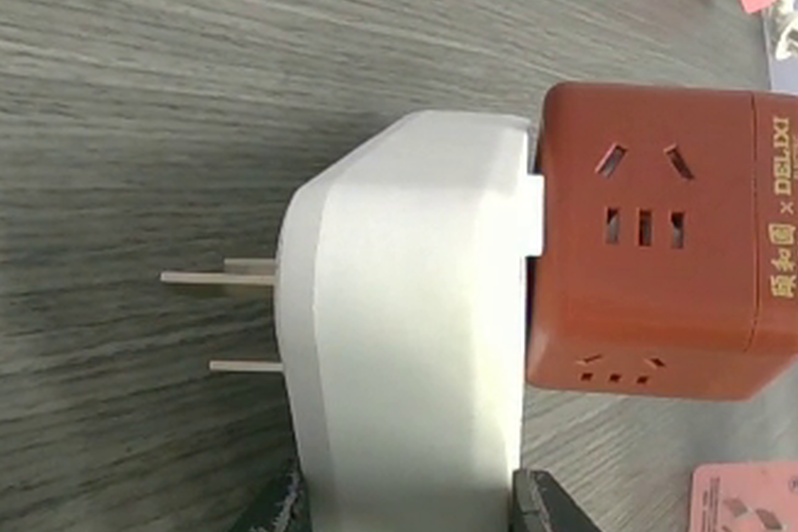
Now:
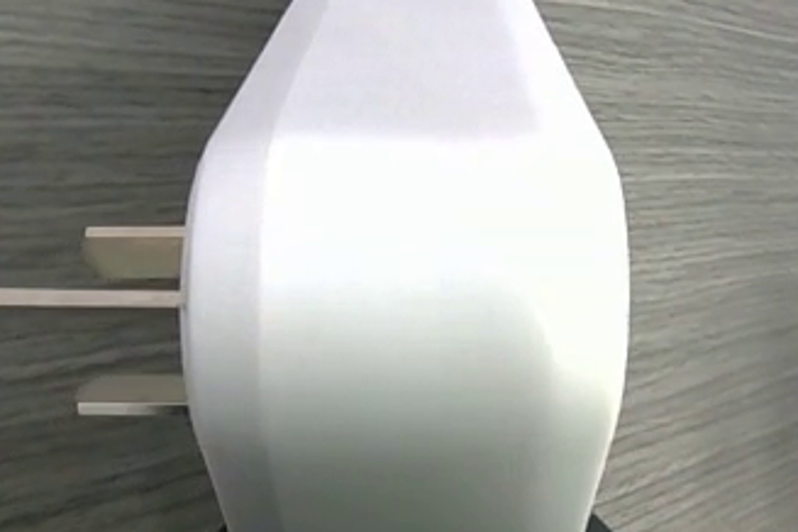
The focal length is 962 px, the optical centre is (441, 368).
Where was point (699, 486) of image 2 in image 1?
[542, 465]
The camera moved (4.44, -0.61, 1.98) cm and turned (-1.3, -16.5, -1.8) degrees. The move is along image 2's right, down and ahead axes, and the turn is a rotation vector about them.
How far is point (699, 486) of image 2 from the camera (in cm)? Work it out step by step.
Same point in image 1: (542, 465)
Lens distortion: small
Corrected for the turn = (542, 465) rotated by (1.3, 16.5, 1.8) degrees = (836, 457)
Shift in x = 836 - 699 = 137 px
Pixels from centre = 836 - 441 = 395 px
Depth = (focal length · move right - pixels from centre · move ahead) / shift = (962 · 4.44 - 395 · 1.98) / 137 = (4271.28 - 782.1) / 137 = 3489.18 / 137 = 25.5 cm
